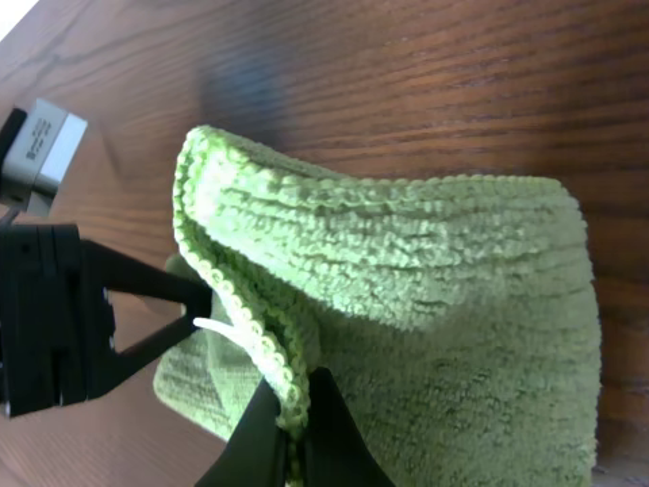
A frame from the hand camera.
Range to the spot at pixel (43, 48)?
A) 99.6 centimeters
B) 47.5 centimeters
B)
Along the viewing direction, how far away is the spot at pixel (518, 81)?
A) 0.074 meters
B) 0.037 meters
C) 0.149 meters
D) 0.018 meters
C)
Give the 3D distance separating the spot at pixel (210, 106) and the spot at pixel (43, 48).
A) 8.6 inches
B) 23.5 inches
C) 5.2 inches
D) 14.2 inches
D)
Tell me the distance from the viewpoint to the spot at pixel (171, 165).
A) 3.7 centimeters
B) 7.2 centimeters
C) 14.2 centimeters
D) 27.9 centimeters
D)
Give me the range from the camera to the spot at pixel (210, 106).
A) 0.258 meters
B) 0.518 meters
A)
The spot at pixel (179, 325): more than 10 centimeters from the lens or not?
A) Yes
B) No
A)
